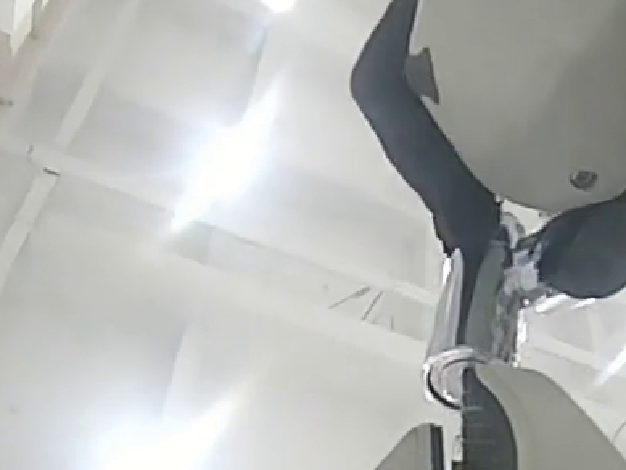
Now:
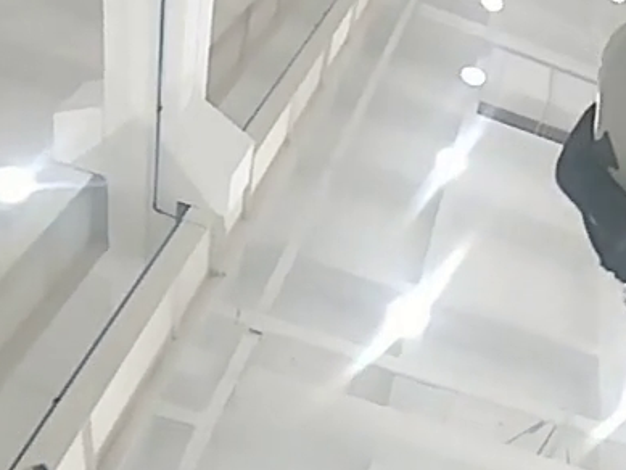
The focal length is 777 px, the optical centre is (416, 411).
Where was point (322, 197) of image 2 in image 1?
[131, 21]
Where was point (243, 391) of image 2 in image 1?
[40, 242]
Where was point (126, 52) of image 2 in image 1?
out of view
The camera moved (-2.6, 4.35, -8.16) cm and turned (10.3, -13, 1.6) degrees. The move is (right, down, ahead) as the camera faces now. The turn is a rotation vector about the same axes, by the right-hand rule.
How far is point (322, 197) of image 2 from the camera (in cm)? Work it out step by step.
In image 1: (131, 21)
Lens distortion: too large to triangulate
Estimated depth ≈ 587.3 cm
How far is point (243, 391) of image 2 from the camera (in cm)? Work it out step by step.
In image 1: (40, 242)
Lens distortion: too large to triangulate
Estimated depth ≈ 522.7 cm
